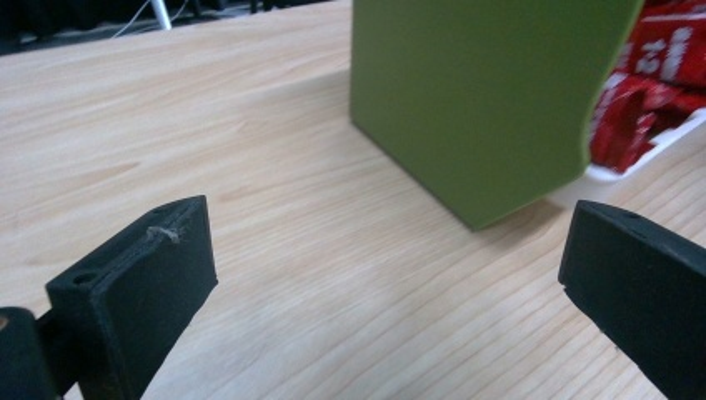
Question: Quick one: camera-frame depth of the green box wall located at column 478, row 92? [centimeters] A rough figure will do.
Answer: 15 centimeters

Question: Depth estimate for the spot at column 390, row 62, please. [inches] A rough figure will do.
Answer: 8 inches

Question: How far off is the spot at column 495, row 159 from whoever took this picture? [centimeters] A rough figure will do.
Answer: 16 centimeters

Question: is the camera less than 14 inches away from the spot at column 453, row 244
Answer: yes

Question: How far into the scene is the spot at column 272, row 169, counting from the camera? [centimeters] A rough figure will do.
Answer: 22 centimeters

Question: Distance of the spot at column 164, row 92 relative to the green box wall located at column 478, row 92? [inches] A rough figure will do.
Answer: 9 inches

